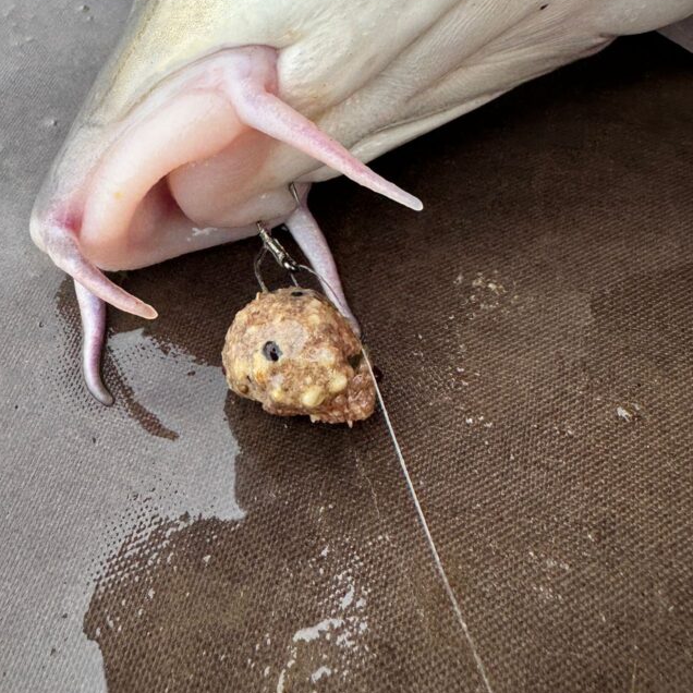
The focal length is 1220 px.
**Question:** How distant is point (432, 408) from the brown bait ball at (299, 359), in cm? Leave out the unit.
**Answer:** 2

**Question:** Would you say the brown bait ball at (299, 359) lies more than 20 cm from where the camera is?
**Answer:** No

**Question:** What distance is point (495, 366) from the camera at, in cm? Leave out the unit.
**Answer:** 16

**Question:** Give me the direct distance from point (396, 7) to point (495, 366). [cm] Leave out the unit.
**Answer:** 5

**Question:** If I'm looking through this camera, how far away is point (432, 408), in cm? Leave out the unit.
**Answer:** 15

**Question:** What distance separates point (355, 412) from the camera, in cm? Leave out the unit.
**Answer:** 15

**Question:** Depth to point (396, 7), please. [cm] Leave out the unit.
**Answer:** 15

